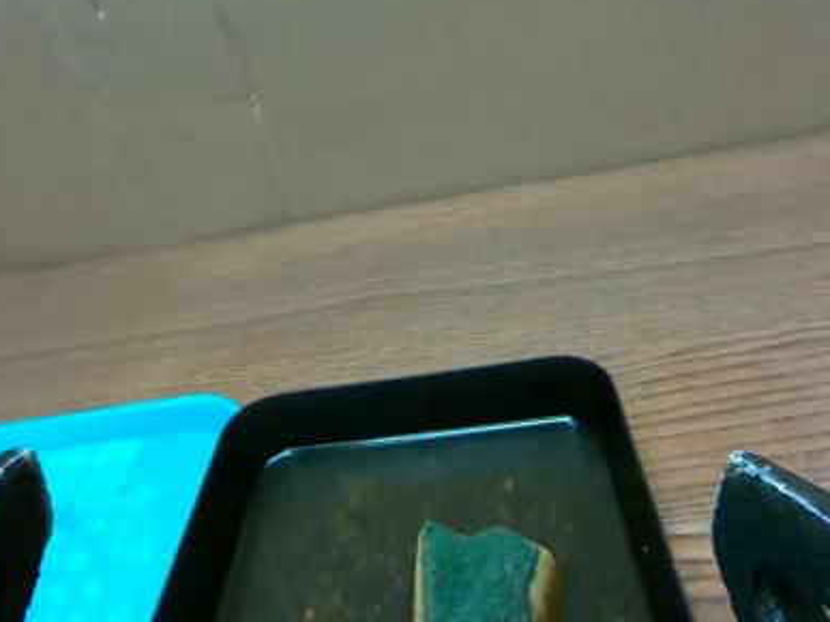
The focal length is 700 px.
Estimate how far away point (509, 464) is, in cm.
32.8
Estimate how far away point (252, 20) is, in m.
0.57
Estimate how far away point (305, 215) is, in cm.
65.3
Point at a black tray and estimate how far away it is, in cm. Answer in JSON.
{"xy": [329, 481], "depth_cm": 34.4}
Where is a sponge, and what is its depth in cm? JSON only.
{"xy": [485, 580], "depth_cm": 24.9}
